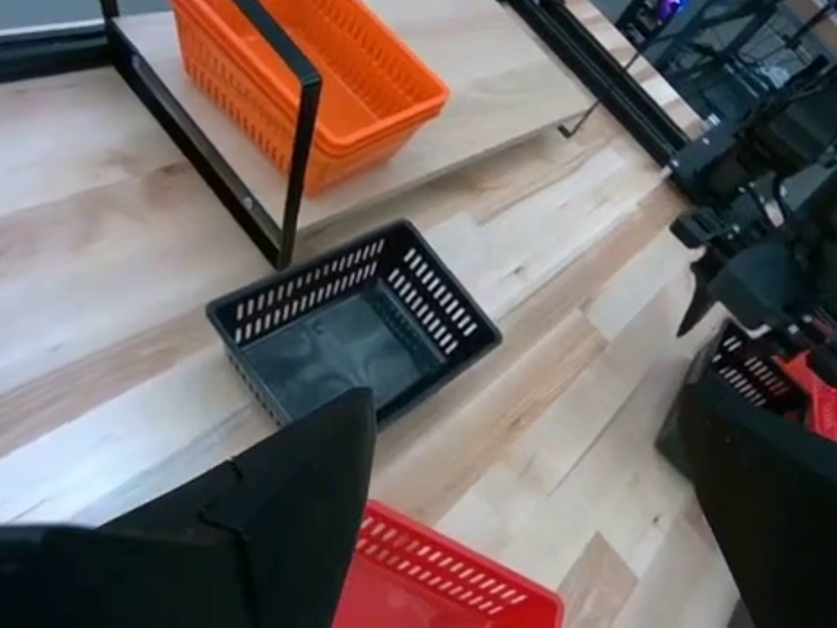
What's the left-right and up-down distance between where the gripper is pointing and the red basket at (422, 582)? Answer in cm. Leave out the unit. Use signs: + is left and up.
(4.1, -21.0)

How far must you still advance to be level with the orange basket at (383, 92)? Answer in cm. Leave out the unit.
35.4

how far is the black basket at (363, 317) away from the gripper tips
Answer in cm. Leave out the unit.
32.3

Give the two-axis move, ignoring depth, that centers the gripper on the orange basket at (383, 92). Answer in cm. Leave out the unit. Use signs: + is left and up.
(7.8, 6.2)

